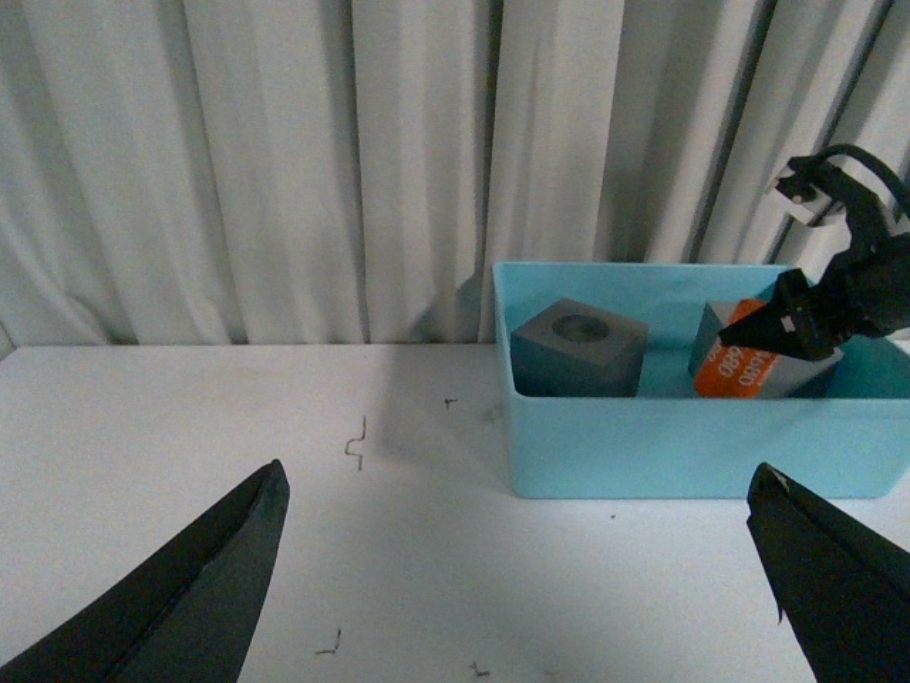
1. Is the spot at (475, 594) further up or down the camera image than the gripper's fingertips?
down
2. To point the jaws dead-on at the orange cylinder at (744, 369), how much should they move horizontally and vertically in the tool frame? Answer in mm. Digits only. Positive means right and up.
(+226, -172)
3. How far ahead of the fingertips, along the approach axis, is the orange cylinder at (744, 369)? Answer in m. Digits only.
0.31
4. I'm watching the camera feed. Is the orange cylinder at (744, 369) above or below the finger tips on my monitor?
above
